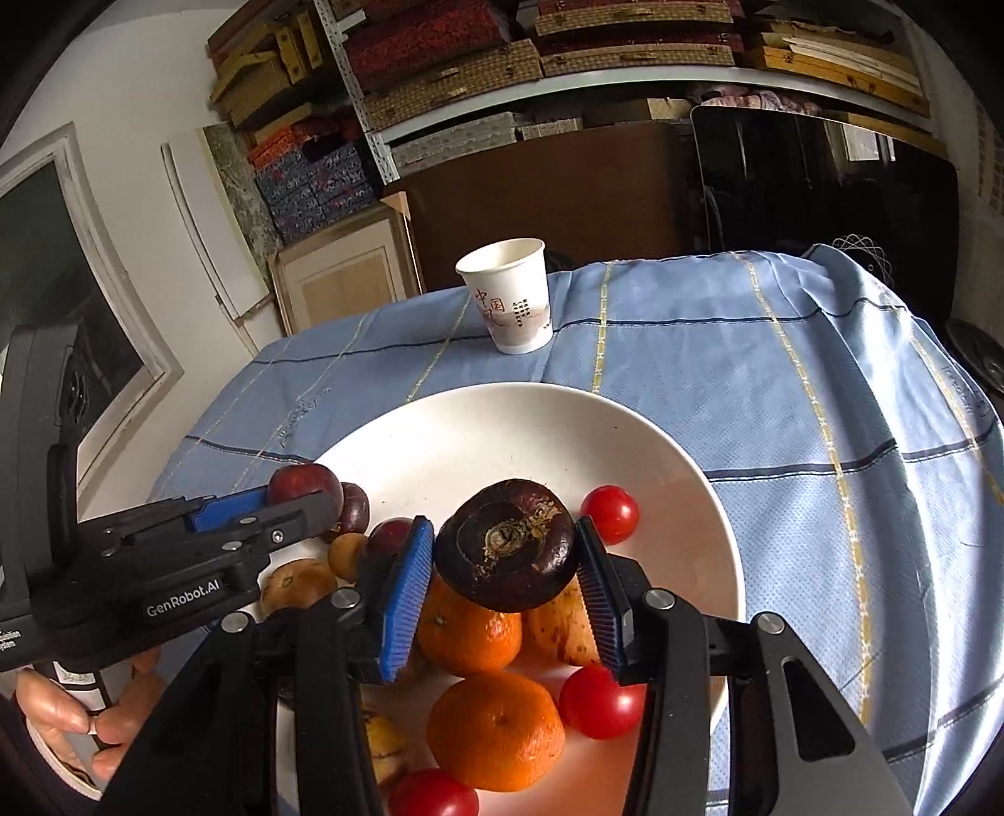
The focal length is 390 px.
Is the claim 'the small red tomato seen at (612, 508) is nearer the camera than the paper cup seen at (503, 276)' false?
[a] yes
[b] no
b

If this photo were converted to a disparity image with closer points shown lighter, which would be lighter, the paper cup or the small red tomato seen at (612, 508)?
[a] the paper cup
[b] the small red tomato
b

